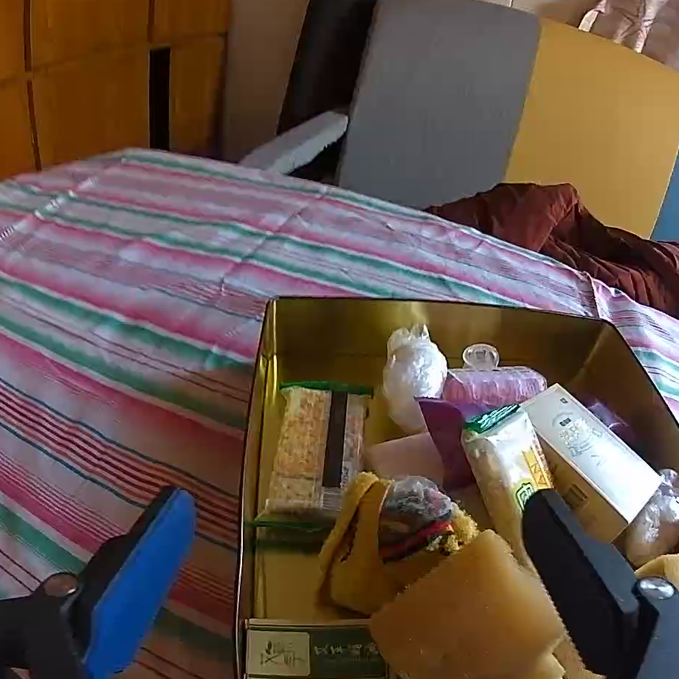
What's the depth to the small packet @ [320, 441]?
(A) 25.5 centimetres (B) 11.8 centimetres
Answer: A
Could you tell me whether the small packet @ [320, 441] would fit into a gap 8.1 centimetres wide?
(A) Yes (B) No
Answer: A
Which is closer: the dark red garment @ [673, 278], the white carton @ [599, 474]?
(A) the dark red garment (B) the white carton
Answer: B
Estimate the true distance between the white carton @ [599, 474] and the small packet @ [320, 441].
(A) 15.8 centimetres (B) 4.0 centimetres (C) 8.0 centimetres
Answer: A
